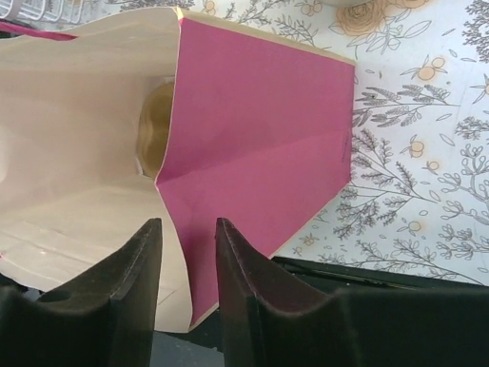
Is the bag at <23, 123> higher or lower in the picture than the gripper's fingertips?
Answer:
In the picture, the bag at <23, 123> appears higher than the gripper's fingertips.
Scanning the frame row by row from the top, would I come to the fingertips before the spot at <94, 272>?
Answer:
Yes.
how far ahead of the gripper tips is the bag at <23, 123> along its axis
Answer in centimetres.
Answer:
Approximately 14.3 cm.
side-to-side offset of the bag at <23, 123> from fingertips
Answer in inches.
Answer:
About 5.2 in to the left.
